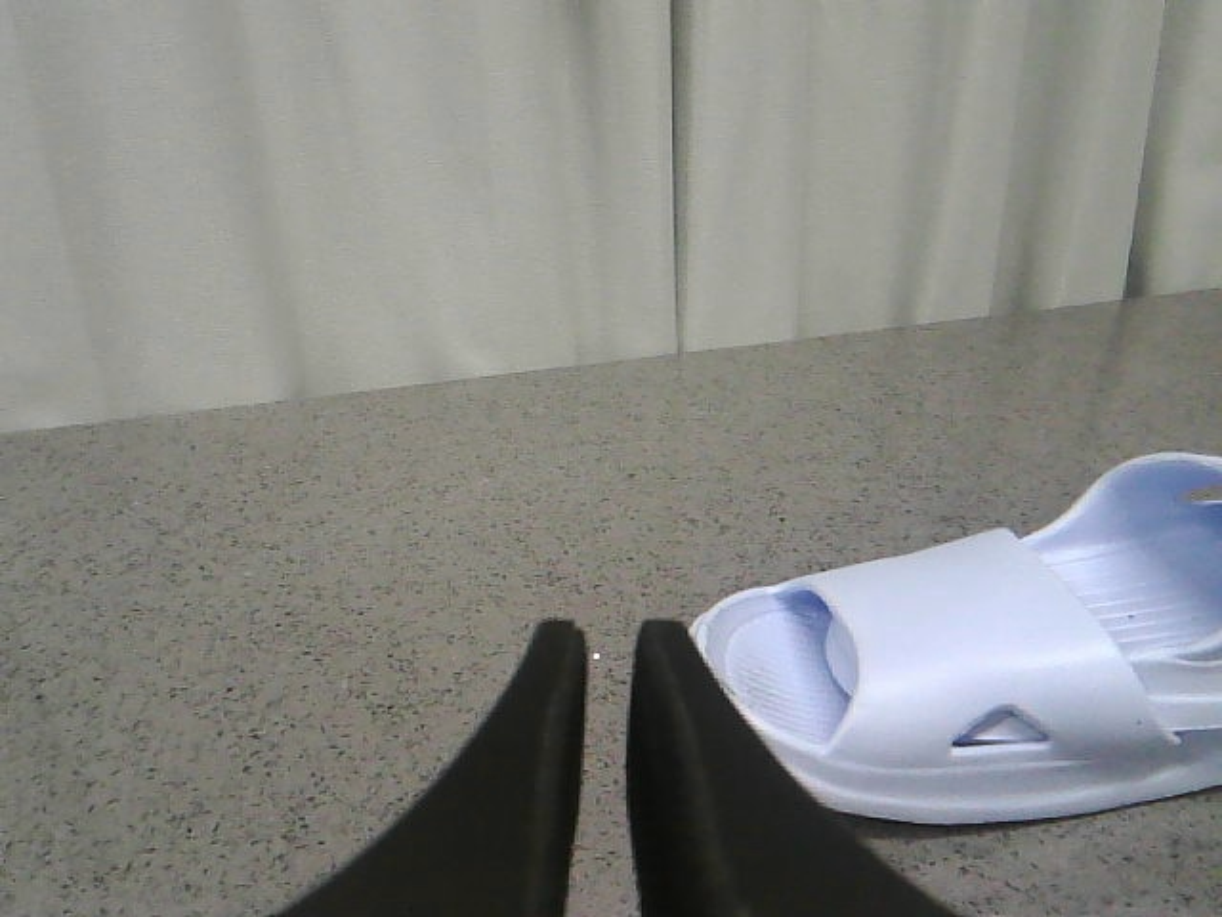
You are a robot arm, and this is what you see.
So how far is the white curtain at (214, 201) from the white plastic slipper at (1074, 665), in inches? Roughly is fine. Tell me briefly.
Close to 19 in.
